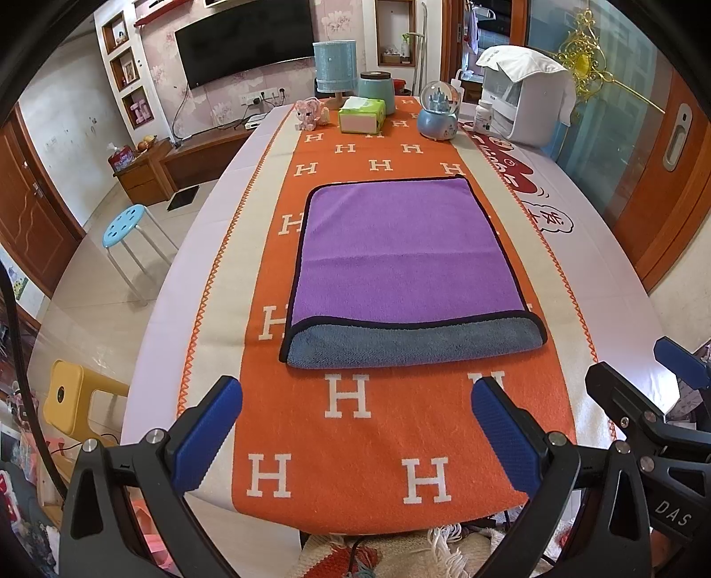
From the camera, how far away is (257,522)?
0.214m

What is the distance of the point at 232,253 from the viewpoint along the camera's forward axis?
0.383 metres

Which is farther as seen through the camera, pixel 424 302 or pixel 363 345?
pixel 424 302

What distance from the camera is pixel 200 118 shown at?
1.750 m

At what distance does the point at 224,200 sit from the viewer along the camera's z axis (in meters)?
0.472

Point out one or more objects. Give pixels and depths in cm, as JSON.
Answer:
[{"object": "orange cloth", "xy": [351, 427], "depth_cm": 24.3}, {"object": "towel", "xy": [407, 262], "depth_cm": 34.6}]

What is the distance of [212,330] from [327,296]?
152 millimetres

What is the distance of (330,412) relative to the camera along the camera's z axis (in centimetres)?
25.2

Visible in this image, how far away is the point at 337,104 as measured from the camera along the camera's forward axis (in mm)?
737

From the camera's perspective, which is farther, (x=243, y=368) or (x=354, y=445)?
(x=243, y=368)

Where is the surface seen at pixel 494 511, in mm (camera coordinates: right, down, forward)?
(136, 203, 180)

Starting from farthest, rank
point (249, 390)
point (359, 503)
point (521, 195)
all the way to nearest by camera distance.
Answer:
point (521, 195) → point (249, 390) → point (359, 503)

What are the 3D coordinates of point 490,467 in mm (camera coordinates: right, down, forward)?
(133, 162, 206)

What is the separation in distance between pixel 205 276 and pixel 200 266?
29 mm

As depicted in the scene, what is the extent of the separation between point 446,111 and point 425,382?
0.606 metres

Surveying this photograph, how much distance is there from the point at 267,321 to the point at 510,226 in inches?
15.61

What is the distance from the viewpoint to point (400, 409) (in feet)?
0.821

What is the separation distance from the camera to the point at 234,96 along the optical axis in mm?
1648
